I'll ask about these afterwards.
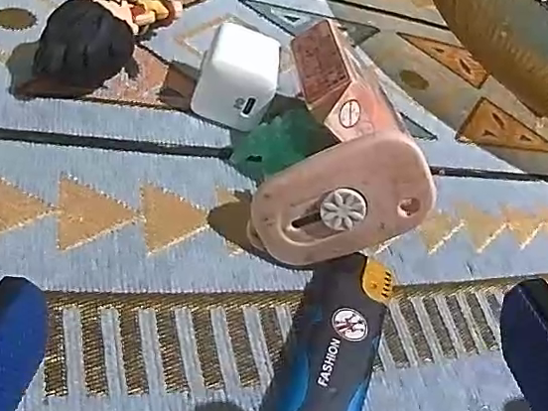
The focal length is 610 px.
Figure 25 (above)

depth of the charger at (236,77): 215 millimetres
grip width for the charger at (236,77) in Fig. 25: 28 millimetres
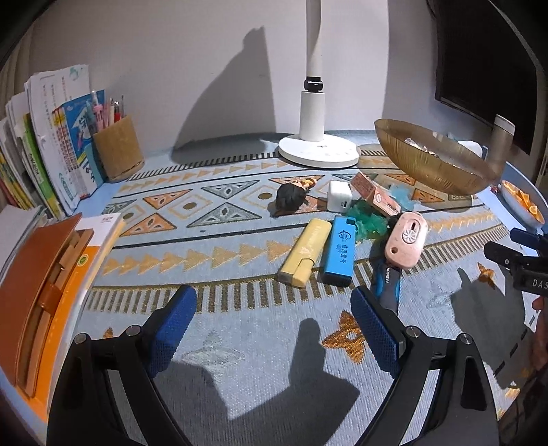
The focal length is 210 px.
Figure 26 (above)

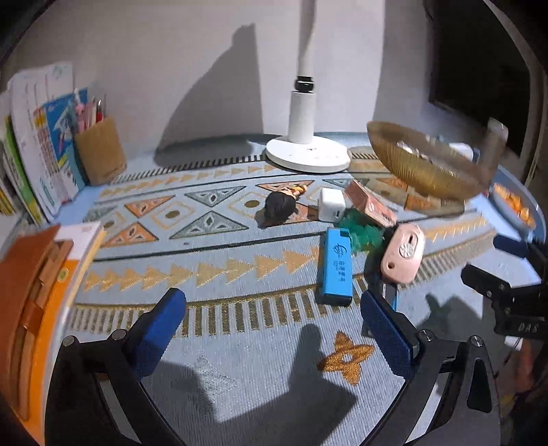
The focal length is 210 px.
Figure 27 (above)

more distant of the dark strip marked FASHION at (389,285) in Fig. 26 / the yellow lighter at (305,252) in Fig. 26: the yellow lighter
